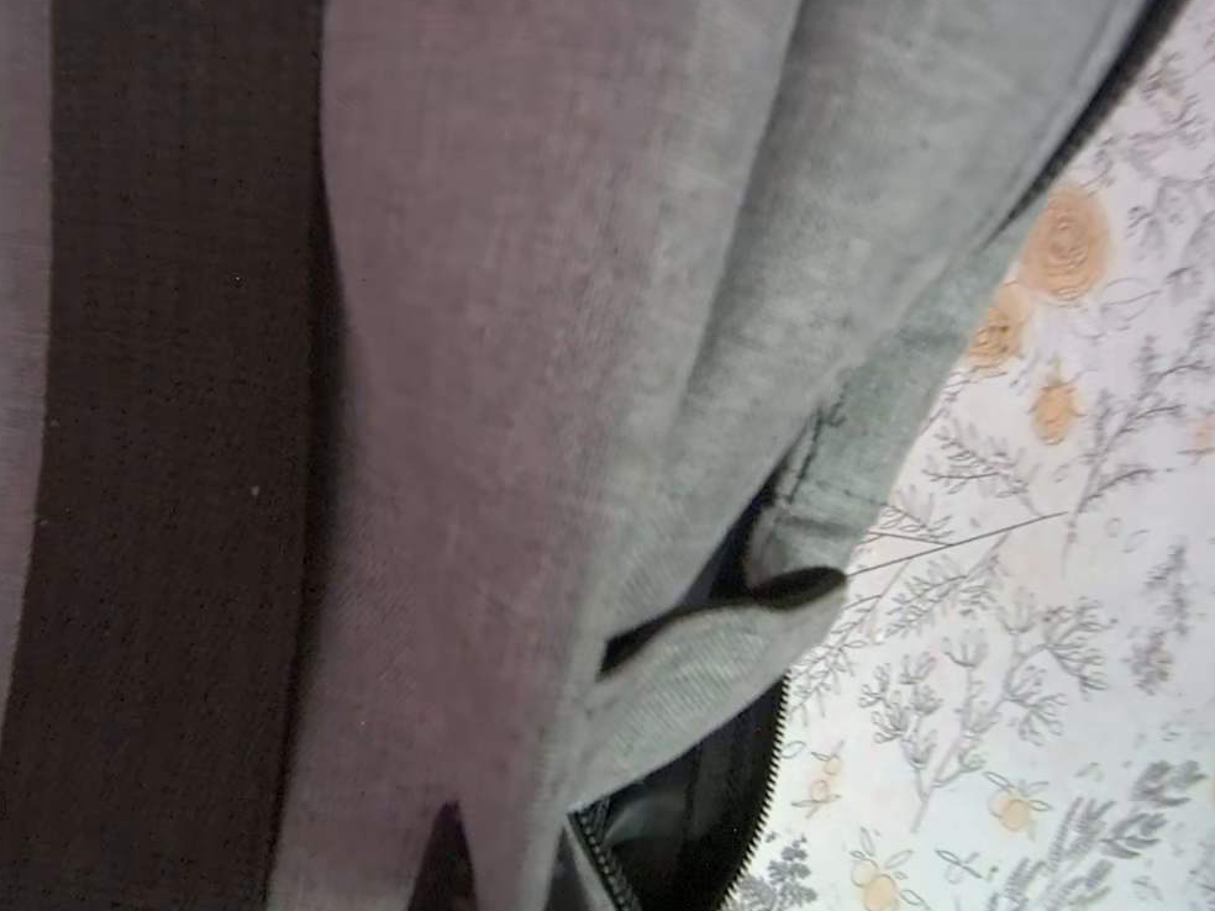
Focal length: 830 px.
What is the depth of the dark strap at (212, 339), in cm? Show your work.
Physical size ≈ 2.8 cm
Endpoints: (50, 330), (312, 346)
Size in the image = √((312 − 50)² + (346 − 330)²) = 262 px
Distance = focal length × physical size / size in the image = 830 × 2.8 / 262 = 8.9 cm
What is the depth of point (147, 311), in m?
0.09
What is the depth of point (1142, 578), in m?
0.30
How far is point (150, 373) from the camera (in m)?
0.09
